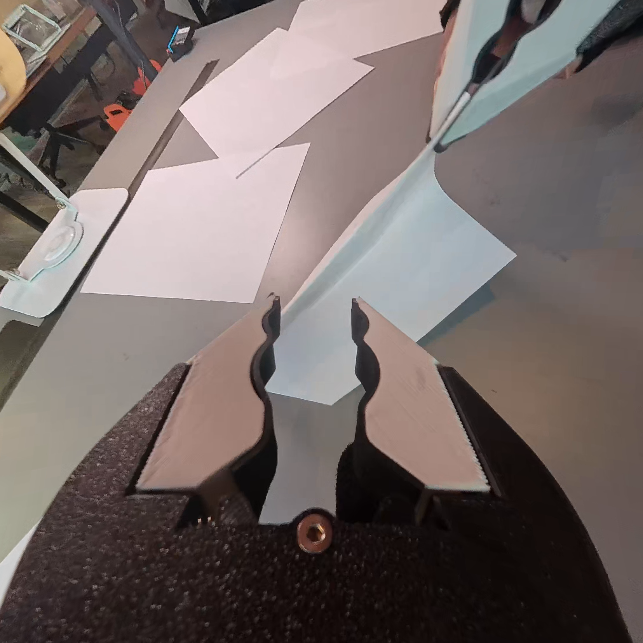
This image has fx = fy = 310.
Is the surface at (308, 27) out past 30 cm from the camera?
Yes
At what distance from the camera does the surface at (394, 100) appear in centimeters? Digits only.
36.0
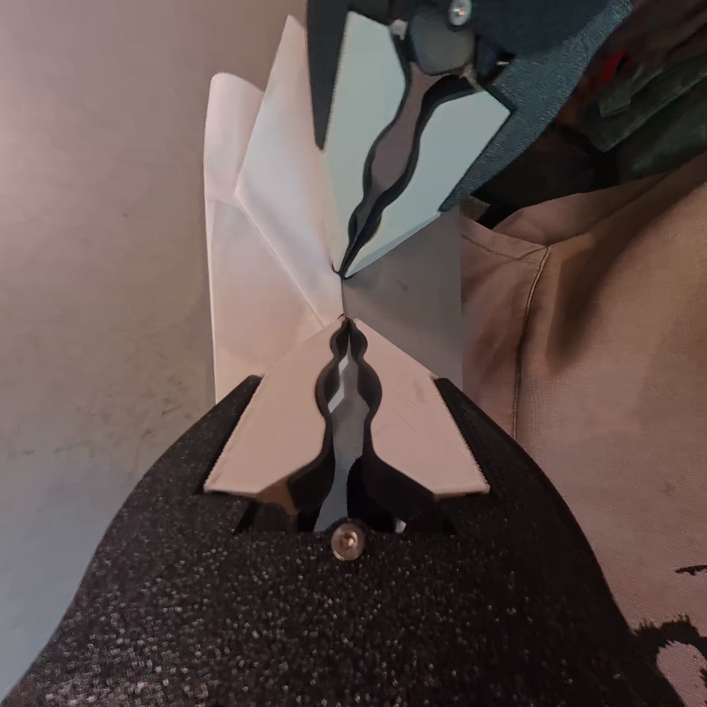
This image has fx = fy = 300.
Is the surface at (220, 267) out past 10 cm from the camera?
Yes
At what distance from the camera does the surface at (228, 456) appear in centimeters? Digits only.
7.1
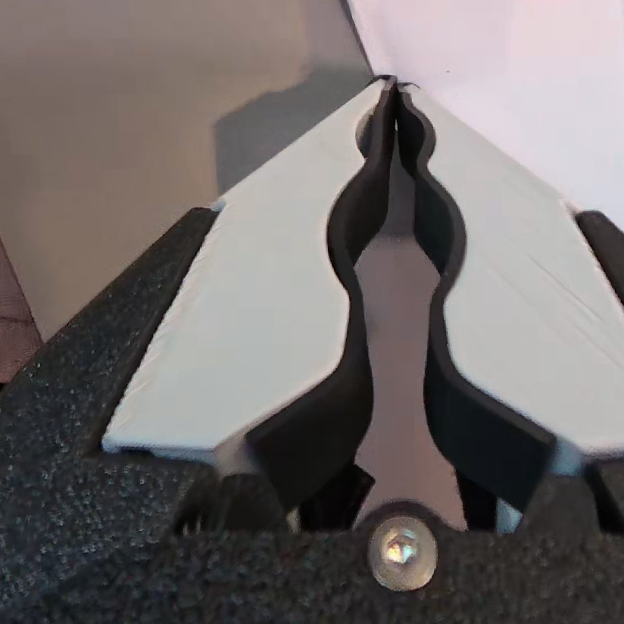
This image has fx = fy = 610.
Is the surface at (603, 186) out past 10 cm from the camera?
Yes
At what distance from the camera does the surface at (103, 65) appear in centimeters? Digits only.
14.5
